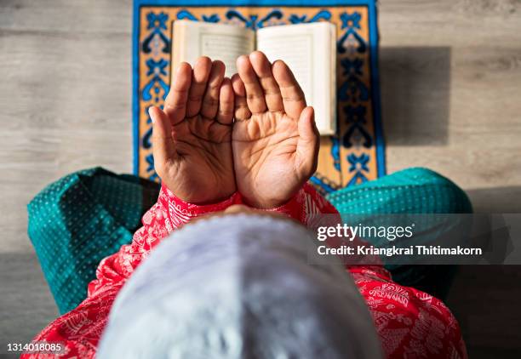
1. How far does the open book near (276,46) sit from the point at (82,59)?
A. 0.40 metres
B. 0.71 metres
A
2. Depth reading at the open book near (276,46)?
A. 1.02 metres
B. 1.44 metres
B
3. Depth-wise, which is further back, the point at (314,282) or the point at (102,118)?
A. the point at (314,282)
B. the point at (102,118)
B
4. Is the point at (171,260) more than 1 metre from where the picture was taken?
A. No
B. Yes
A
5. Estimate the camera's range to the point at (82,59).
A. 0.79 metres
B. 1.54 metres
B
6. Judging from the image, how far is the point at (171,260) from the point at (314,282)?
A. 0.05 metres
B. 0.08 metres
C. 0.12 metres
C
